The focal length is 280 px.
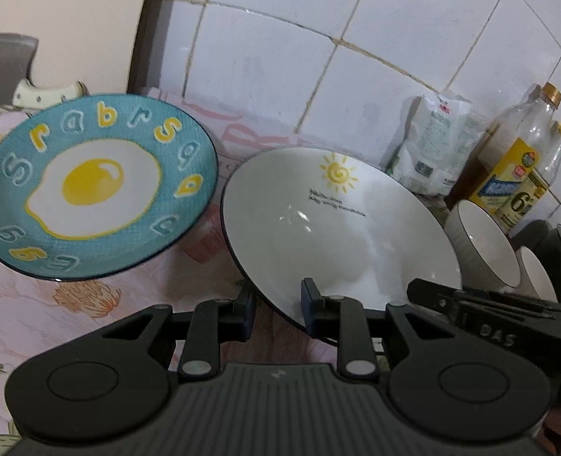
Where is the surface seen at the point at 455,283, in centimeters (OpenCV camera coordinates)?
(14.3, 4.6, 19.4)

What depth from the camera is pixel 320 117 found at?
32.5cm

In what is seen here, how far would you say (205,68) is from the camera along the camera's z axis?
278 millimetres

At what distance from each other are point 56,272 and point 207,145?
0.478ft

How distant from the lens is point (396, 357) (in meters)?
0.075

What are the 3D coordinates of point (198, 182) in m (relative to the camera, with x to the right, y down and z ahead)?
(-0.058, -0.032, 0.193)

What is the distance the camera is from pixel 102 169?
0.624 ft

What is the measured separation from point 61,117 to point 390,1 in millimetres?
350

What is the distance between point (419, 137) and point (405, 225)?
0.124m

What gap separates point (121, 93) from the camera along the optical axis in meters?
0.220

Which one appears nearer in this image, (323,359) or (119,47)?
(323,359)

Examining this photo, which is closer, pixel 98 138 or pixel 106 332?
pixel 106 332

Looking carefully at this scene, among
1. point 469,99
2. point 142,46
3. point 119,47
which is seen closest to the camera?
point 119,47

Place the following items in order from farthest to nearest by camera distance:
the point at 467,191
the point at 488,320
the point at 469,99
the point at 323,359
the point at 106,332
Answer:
the point at 467,191 → the point at 469,99 → the point at 323,359 → the point at 488,320 → the point at 106,332

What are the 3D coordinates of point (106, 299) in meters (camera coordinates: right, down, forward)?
(-0.105, 0.044, 0.141)

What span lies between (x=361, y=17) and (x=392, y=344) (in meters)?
0.301

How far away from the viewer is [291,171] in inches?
9.55

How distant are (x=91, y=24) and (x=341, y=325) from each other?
1.093ft

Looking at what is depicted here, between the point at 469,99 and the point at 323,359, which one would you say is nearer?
the point at 323,359

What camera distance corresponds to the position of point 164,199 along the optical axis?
0.192 meters

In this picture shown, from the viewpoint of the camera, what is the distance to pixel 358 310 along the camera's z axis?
0.094 m

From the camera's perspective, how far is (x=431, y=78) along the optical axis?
0.267m

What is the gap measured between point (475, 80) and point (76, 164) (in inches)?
17.52
